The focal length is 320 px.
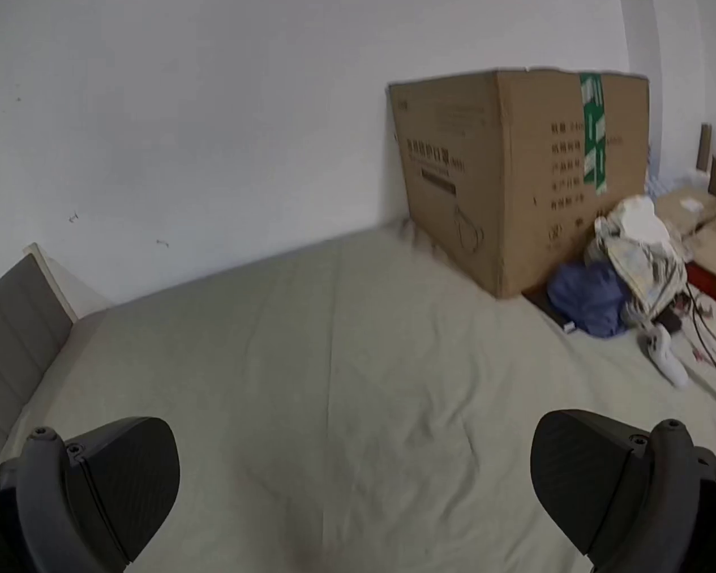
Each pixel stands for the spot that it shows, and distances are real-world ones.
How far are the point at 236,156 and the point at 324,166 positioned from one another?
0.304 metres

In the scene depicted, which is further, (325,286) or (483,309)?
(325,286)

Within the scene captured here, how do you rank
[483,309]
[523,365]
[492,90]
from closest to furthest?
[492,90], [523,365], [483,309]

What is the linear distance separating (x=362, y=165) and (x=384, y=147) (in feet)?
0.338

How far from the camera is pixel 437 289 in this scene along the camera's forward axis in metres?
0.787

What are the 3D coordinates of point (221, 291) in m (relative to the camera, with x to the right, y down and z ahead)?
(-0.446, 0.021, 0.992)

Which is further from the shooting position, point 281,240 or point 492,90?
point 281,240

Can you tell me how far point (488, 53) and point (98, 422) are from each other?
5.572 ft

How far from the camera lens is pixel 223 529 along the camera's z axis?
1.244 ft

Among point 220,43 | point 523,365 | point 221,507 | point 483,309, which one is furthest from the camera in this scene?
point 220,43

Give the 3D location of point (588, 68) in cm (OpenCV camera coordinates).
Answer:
(110.2, -99.9, 101.7)

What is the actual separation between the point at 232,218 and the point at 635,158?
1262 millimetres

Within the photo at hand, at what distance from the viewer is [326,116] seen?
967mm

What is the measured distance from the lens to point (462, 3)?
0.816 m

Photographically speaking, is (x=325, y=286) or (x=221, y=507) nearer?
(x=221, y=507)

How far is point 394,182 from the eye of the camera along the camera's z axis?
1.140 metres

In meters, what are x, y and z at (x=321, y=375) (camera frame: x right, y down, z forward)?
(-0.073, 0.178, 0.624)

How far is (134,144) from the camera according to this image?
0.846 metres

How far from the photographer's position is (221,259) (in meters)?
1.127

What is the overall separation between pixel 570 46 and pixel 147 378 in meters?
1.986

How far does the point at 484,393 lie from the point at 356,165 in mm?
862

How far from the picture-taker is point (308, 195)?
109.2 centimetres

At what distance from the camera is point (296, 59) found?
0.844m
